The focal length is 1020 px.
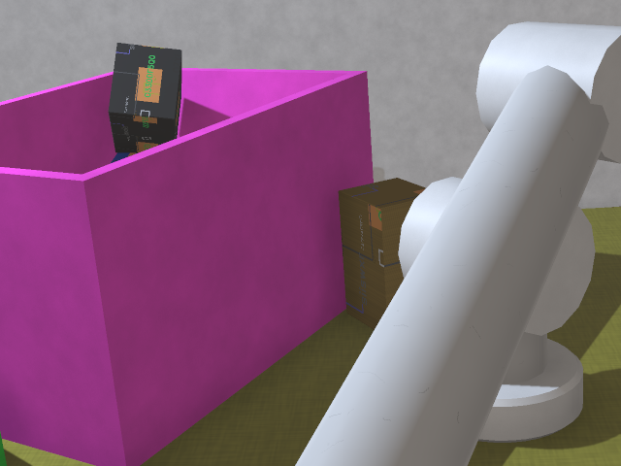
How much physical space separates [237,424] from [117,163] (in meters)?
0.229

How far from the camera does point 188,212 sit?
0.764 m

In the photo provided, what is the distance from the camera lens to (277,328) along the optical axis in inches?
35.06

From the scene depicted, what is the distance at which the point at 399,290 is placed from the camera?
57.8cm

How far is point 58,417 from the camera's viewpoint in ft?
2.469

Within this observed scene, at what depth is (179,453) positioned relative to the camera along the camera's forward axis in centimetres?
75.5

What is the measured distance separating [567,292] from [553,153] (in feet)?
0.417

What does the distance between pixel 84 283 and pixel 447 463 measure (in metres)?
0.313

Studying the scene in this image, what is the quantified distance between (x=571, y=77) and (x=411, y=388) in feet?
1.041

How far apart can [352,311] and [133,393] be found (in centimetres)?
29.8

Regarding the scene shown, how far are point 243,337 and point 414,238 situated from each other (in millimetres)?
181

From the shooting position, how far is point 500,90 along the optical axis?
76.5cm

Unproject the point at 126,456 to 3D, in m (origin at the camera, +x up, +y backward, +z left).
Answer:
(-0.161, -0.729, 0.132)

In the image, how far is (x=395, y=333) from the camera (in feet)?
1.732

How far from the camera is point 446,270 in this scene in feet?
1.842

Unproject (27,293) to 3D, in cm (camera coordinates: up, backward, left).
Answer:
(-4.4, -72.7, 20.3)

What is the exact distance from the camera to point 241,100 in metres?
1.056

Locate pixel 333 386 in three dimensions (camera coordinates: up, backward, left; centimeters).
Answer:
(-12.7, -84.0, -1.9)
